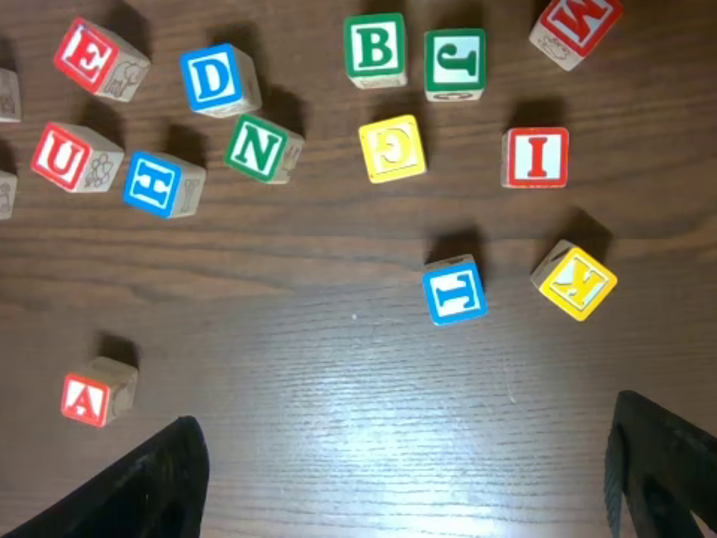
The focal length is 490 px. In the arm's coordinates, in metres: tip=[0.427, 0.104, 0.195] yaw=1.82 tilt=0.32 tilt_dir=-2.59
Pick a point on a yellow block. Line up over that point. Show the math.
Yellow block: at (392, 148)
Going straight down, the gripper lands at: (426, 293)
Gap right in the image ≈ -0.019 m
Gap up in the image ≈ 0.077 m
Image right, in the arm's axes = (cos(yaw), sin(yaw)) = (cos(1.82), sin(1.82)) = (-0.247, 0.969)
Image up, in the arm's axes = (-sin(yaw), cos(yaw)) = (-0.969, -0.247)
Move = gap right × image right + gap up × image up = -0.019 × (-0.247, 0.969) + 0.077 × (-0.969, -0.247) = (-0.070, -0.037) m
New position = tip + move = (0.427, 0.104) + (-0.070, -0.037) = (0.357, 0.067) m
Distance to move = √((-0.070)² + (-0.037)²) = 0.079 m
Lined up already (within 0.02 m)? 0.079 ≥ 0.02, so no
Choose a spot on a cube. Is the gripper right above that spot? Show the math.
Cube: at (571, 278)
Going straight down, the gripper lands at: (426, 293)
Gap right in the image ≈ 0.077 m
Gap up in the image ≈ 0.010 m
Image right, in the arm's axes = (cos(yaw), sin(yaw)) = (cos(1.82), sin(1.82)) = (-0.247, 0.969)
Image up, in the arm's axes = (-sin(yaw), cos(yaw)) = (-0.969, -0.247)
Move = gap right × image right + gap up × image up = 0.077 × (-0.247, 0.969) + 0.010 × (-0.969, -0.247) = (-0.029, 0.072) m
New position = tip + move = (0.427, 0.104) + (-0.029, 0.072) = (0.398, 0.176) m
Distance to move = √((-0.029)² + 0.072²) = 0.078 m
Lined up (within 0.02 m)? 0.078 ≥ 0.02, so no
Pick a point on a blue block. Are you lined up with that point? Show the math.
Blue block: at (451, 283)
Going straight down, the gripper lands at: (426, 293)
Gap right in the image ≈ 0.014 m
Gap up in the image ≈ 0.007 m
Image right, in the arm's axes = (cos(yaw), sin(yaw)) = (cos(1.82), sin(1.82)) = (-0.247, 0.969)
Image up, in the arm's axes = (-sin(yaw), cos(yaw)) = (-0.969, -0.247)
Move = gap right × image right + gap up × image up = 0.014 × (-0.247, 0.969) + 0.007 × (-0.969, -0.247) = (-0.010, 0.012) m
New position = tip + move = (0.427, 0.104) + (-0.010, 0.012) = (0.417, 0.116) m
Distance to move = √((-0.010)² + 0.012²) = 0.016 m
Lined up (within 0.02 m)? 0.016 < 0.02, so yes
